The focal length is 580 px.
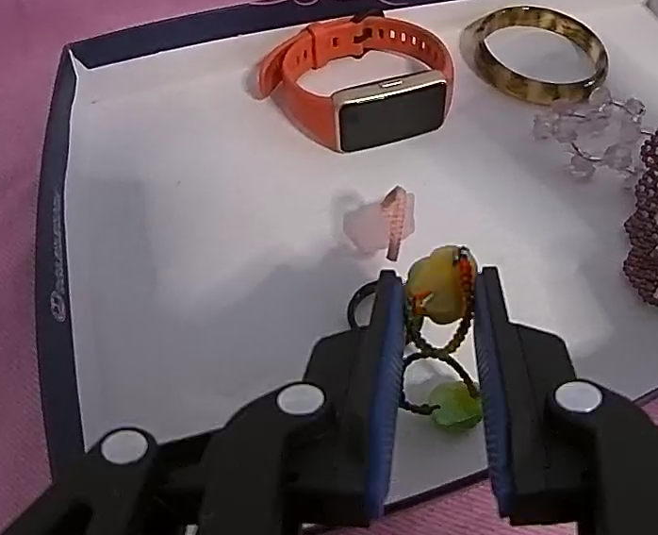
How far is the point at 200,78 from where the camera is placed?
227 mm

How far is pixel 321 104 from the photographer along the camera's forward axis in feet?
0.631

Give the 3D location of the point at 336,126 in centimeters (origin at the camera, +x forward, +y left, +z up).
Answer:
(19.5, -0.2, 4.8)

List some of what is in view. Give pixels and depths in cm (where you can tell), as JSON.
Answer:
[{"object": "brown mottled bangle", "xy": [534, 67]}, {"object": "orange smartwatch", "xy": [360, 93], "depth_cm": 18.9}, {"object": "green charm", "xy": [454, 407], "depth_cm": 14.9}, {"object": "shallow white box-lid tray", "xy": [129, 192], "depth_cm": 20.0}, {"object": "yellow-orange pendant", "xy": [442, 282], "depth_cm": 12.3}]

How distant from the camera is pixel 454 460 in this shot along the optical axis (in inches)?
5.90

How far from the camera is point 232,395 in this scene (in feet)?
0.531

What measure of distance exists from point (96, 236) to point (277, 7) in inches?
4.48

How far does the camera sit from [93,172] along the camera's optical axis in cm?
20.4

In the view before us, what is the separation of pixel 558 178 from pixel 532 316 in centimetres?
5.9

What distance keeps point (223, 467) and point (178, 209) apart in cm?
13.4

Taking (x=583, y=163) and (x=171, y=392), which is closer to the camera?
(x=171, y=392)

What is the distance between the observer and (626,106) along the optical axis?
0.207 meters

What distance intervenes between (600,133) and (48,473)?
0.742 feet

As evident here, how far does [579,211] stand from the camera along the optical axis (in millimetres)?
190

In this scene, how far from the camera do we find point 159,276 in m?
0.182

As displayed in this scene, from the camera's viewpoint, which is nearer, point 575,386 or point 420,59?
point 575,386

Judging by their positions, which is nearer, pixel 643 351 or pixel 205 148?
pixel 643 351

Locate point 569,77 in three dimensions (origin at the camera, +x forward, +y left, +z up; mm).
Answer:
(224, -104, 80)
